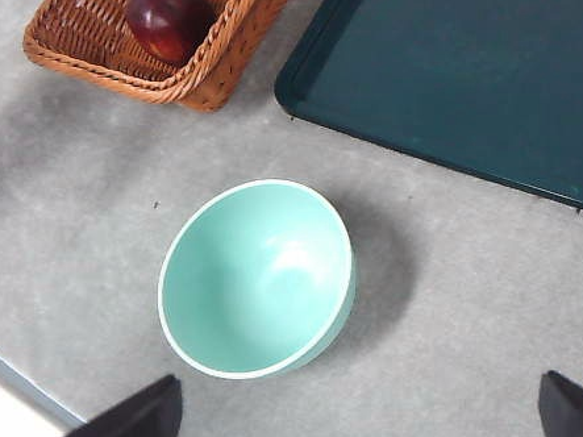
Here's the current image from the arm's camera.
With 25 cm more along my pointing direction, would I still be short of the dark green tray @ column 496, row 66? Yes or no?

Yes.

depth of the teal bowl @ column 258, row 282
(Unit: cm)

About 38.7 cm.

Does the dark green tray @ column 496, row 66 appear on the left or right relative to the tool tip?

Right.

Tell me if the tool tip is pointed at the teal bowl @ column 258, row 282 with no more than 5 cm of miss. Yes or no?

No.

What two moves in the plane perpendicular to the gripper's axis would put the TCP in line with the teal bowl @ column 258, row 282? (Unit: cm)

Left: 6.7 cm, down: 8.8 cm.

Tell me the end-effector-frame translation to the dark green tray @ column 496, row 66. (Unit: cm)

Right: 9.2 cm, up: 4.2 cm, forward: 31.6 cm.

